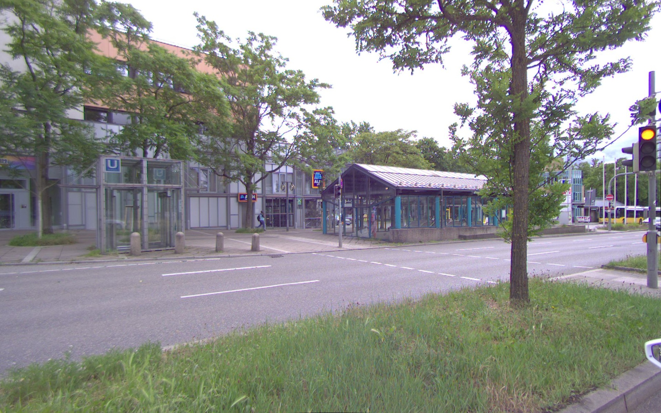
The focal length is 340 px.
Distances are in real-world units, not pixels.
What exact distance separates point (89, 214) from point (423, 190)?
902 inches

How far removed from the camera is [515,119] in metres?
4.18

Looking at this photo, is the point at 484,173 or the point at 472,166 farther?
the point at 484,173

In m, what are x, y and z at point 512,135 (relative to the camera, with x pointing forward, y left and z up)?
(4.25, -2.25, 0.89)

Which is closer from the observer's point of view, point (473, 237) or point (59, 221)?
point (473, 237)

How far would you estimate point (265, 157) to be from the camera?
26513 mm

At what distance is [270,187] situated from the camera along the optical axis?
32115 millimetres

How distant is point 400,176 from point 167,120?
1285 centimetres

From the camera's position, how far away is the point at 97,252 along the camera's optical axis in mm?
11978

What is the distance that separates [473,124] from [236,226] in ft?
74.9

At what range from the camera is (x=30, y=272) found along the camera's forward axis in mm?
8924

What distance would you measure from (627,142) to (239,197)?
27.0m

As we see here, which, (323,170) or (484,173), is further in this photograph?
(323,170)

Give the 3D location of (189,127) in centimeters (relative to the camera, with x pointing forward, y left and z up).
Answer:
(1838, 778, 423)

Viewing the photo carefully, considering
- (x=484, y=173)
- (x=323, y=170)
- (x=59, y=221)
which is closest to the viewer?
(x=484, y=173)

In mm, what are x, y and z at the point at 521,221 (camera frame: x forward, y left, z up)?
(4332, -2413, -153)

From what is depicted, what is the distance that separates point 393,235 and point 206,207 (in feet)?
56.5

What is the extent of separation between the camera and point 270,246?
15.2 metres

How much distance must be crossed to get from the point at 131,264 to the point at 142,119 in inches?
395

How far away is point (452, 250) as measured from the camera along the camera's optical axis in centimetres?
1397

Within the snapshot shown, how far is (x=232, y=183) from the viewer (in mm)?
29788

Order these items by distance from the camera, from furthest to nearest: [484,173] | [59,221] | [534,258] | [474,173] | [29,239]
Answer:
1. [59,221]
2. [29,239]
3. [534,258]
4. [484,173]
5. [474,173]

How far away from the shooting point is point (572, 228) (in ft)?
98.3
